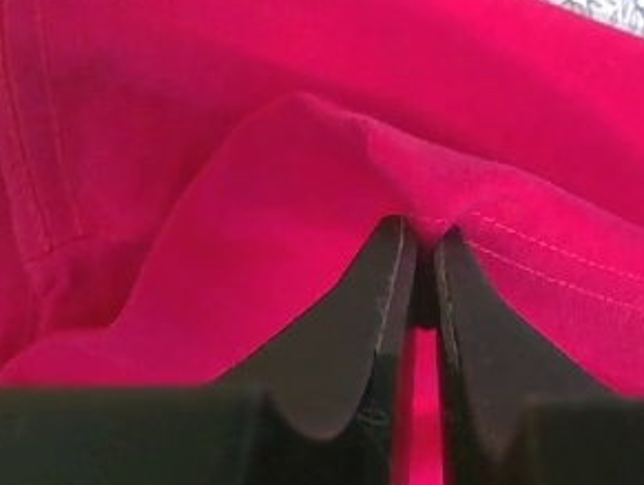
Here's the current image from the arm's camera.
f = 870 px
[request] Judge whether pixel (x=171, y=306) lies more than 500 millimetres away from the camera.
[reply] No.
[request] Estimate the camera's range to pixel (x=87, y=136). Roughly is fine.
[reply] 187 millimetres.
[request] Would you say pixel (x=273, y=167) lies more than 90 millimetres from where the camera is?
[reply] Yes.
